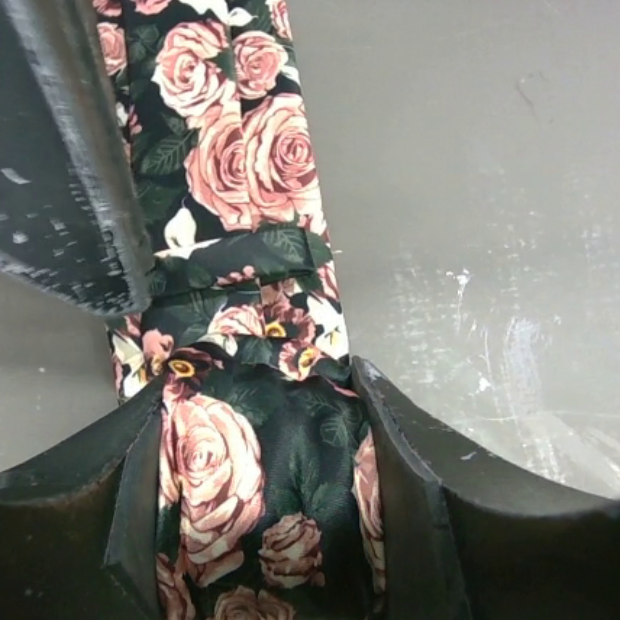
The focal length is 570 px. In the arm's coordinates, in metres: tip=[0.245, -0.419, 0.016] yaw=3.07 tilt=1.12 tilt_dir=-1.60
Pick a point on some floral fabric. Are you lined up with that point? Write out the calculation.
Floral fabric: pixel (271, 526)
Spot straight below the gripper: (271, 375)
Gap right in the image ≈ 0.003 m
Gap up in the image ≈ -0.034 m
Image right, in the arm's axes = (cos(yaw), sin(yaw)) = (cos(3.07), sin(3.07)) = (-0.997, 0.072)
Image up, in the arm's axes = (-sin(yaw), cos(yaw)) = (-0.072, -0.997)
Move = gap right * image right + gap up * image up = 0.003 * (-0.997, 0.072) + (-0.034) * (-0.072, -0.997) = (-0.001, 0.034) m
Target = tip + move = (0.245, -0.419) + (-0.001, 0.034) = (0.244, -0.385) m
Length of the move = sqrt((-0.001)^2 + 0.034^2) = 0.034 m
Lined up (within 0.02 m)? 0.034 >= 0.02, so no
